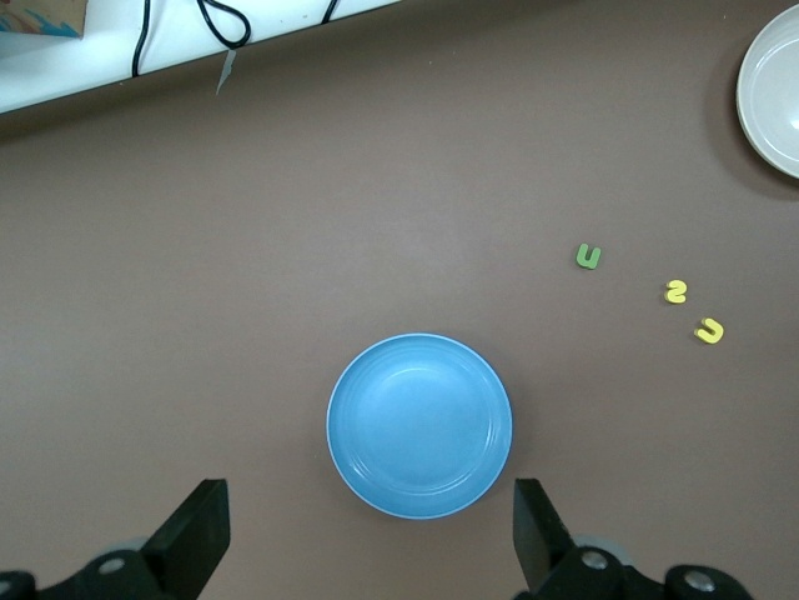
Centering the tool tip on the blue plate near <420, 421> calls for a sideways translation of 2.8 centimetres to the right.
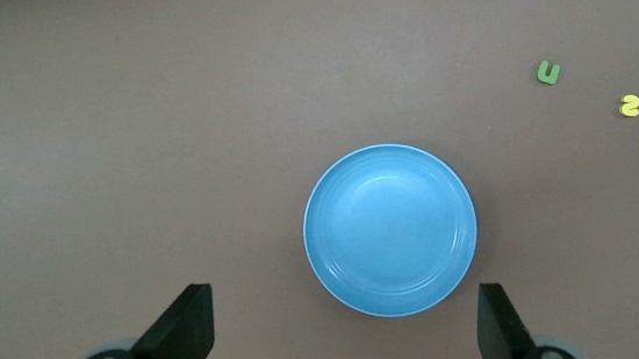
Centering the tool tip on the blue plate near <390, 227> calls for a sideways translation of 2.8 centimetres to the right.
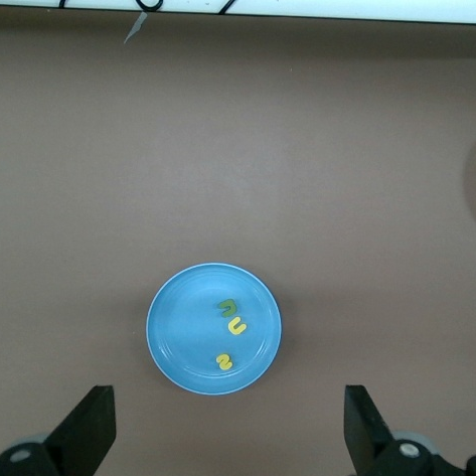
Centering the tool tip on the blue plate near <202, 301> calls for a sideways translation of 7.0 centimetres to the left.
